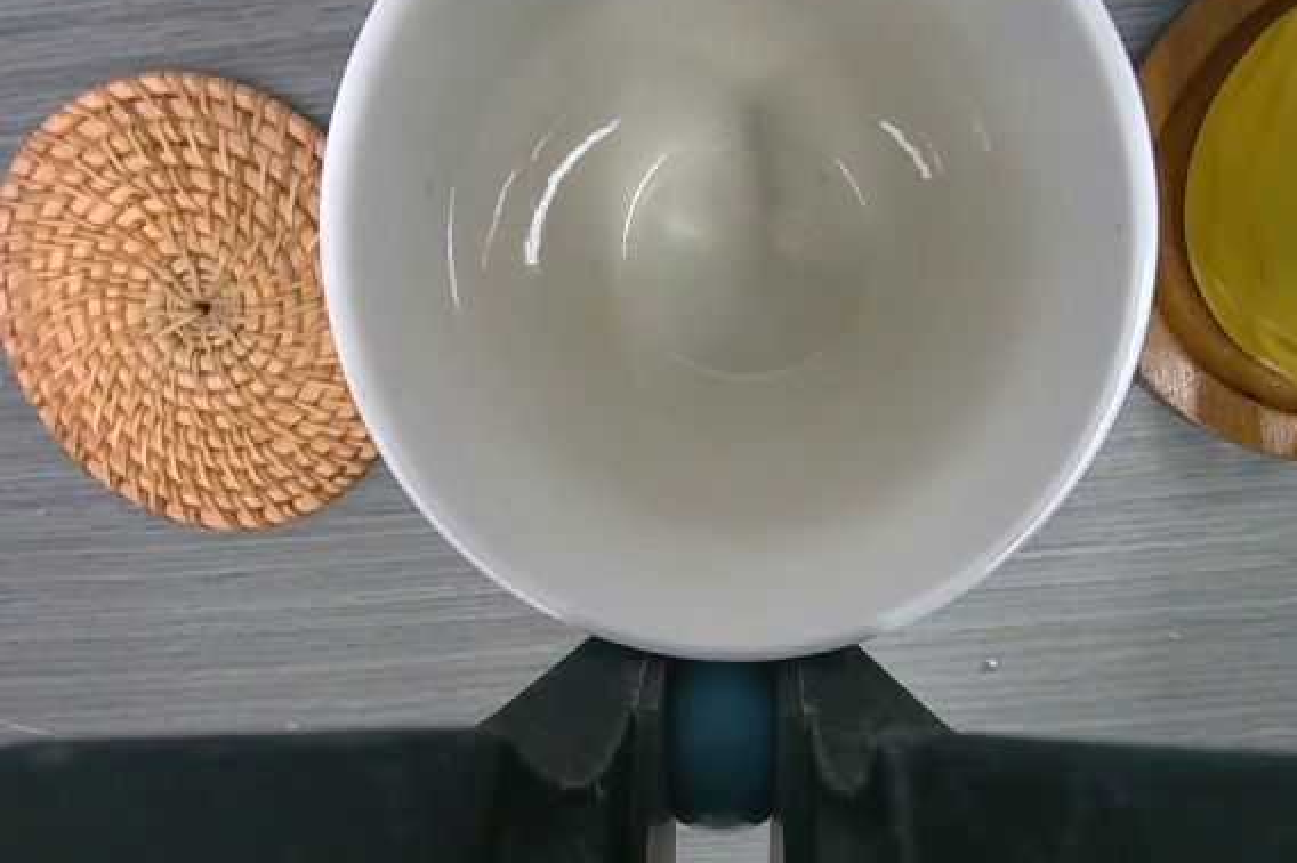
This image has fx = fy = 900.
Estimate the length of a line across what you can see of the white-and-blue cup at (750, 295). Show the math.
Actual size ~ 8.2 cm
Edge pixels: (327, 295), (1145, 295)
Size in pixels = 1145 - 327 = 818 px
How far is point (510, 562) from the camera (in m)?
0.093
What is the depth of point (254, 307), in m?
0.209
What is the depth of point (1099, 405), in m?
0.090
